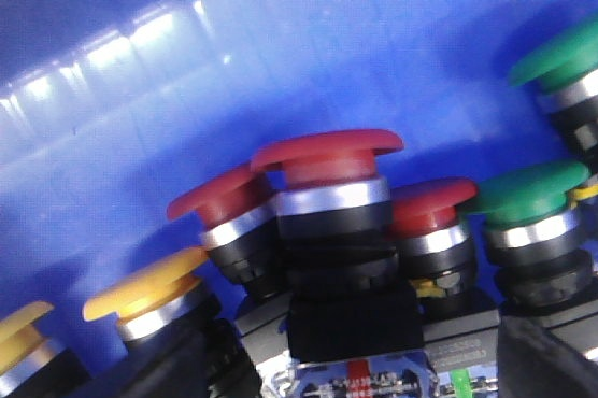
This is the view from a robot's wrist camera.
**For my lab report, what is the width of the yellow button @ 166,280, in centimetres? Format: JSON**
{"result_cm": 1.2}

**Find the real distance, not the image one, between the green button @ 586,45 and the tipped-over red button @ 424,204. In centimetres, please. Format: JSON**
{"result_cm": 6.2}

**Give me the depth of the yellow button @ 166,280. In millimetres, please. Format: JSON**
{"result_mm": 146}

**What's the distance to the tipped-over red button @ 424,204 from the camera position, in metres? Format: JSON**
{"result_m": 0.146}

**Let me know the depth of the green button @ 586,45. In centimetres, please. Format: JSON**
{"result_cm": 14.5}

